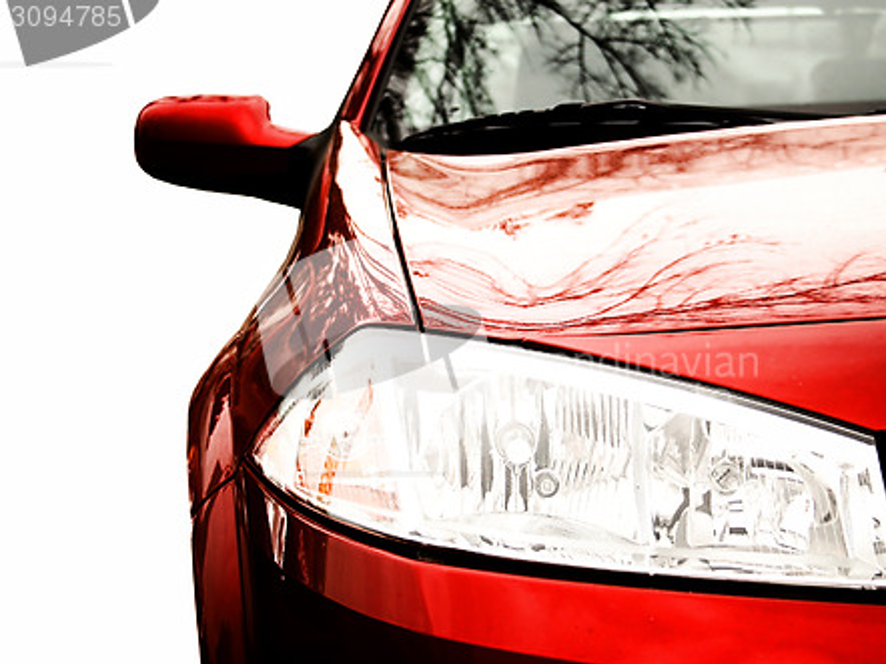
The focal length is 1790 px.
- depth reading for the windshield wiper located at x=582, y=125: 206cm
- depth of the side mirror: 225cm
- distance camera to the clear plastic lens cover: 154cm
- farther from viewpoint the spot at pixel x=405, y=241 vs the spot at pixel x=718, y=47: the spot at pixel x=718, y=47
